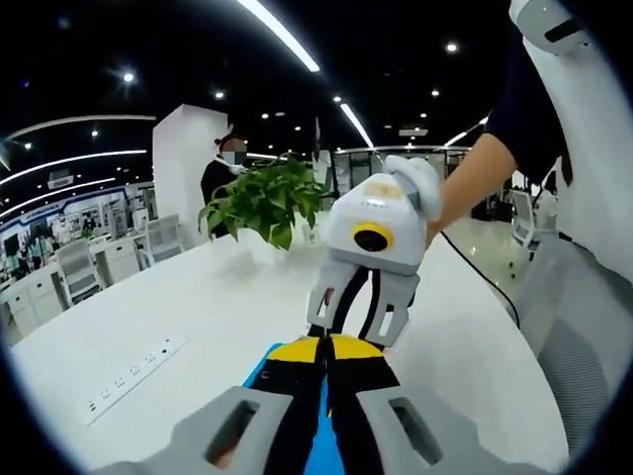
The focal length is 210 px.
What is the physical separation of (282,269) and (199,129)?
3250mm

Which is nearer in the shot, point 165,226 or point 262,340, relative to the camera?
point 262,340

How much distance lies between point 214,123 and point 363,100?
293.8cm

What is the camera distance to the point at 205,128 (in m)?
2.807

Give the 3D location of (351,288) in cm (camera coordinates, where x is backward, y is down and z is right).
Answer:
(-16.9, 4.2, 2.8)

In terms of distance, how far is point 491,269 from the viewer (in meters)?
2.046

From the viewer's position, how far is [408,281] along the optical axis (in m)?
0.155

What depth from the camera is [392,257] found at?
0.141m

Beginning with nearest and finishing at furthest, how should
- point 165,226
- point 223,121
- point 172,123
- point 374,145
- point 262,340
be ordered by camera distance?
point 262,340 → point 165,226 → point 172,123 → point 223,121 → point 374,145

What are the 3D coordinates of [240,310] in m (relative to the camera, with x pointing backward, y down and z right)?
(-0.407, 0.152, -0.160)

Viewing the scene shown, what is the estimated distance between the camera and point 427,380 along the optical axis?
19.3cm

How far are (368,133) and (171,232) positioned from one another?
512.2 cm

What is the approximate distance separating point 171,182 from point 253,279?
3077mm

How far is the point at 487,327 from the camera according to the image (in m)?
0.243

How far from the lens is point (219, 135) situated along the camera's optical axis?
3.129 metres

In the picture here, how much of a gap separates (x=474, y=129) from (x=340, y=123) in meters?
3.728

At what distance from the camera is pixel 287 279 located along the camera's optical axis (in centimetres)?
55.0

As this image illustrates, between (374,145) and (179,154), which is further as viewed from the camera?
(374,145)

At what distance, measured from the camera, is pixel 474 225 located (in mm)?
3994

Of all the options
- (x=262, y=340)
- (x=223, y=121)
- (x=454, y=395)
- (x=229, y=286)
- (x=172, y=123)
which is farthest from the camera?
(x=223, y=121)

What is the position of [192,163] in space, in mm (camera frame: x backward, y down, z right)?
(-2652, -1105, -1845)

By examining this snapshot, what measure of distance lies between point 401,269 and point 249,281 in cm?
48.5
